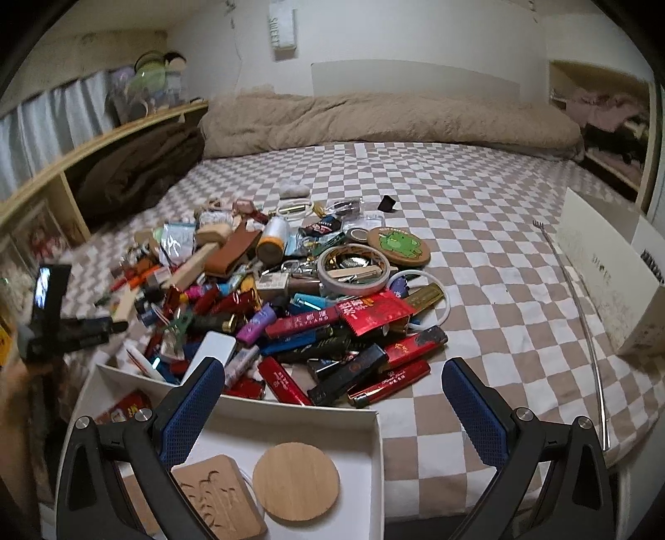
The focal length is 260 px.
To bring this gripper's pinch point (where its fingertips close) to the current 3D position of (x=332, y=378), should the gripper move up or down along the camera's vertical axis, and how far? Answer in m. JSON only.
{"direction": "down", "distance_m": 0.047}

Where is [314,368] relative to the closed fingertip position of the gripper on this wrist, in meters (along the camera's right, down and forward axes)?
(-0.020, 0.040, 0.102)

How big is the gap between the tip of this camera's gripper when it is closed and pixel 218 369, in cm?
6.0

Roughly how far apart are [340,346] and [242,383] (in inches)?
4.17

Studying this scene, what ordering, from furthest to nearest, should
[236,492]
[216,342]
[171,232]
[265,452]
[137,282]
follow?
[171,232] > [137,282] > [216,342] > [265,452] > [236,492]

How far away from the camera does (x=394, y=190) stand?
0.562m

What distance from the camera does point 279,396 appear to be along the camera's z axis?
22.0 cm

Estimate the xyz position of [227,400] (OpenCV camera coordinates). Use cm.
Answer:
(-8.6, 9.1, 17.7)

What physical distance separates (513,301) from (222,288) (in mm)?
388

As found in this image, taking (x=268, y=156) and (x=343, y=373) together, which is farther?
(x=268, y=156)

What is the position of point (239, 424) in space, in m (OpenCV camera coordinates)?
(-0.087, 0.126, 0.198)

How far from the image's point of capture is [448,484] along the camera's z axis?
14.4 cm

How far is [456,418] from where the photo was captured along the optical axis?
7.22 inches

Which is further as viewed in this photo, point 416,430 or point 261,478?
point 416,430

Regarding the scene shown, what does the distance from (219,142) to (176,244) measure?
0.800 meters

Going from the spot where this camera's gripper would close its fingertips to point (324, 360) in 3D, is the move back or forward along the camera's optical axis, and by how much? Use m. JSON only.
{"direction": "forward", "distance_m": 0.106}

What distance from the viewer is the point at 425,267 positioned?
345mm

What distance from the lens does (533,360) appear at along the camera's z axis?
8.23 inches

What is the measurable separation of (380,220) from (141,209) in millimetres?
748

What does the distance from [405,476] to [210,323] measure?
10.06 inches

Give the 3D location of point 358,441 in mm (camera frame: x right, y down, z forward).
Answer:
(20, 130, 185)

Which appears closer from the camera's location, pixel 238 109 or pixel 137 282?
pixel 137 282

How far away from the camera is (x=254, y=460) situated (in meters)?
0.176

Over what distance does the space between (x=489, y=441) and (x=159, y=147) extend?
40.13 inches

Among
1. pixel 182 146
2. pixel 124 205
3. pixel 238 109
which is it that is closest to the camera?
pixel 124 205

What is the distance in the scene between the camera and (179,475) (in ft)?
0.465

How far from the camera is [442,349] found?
0.803 feet
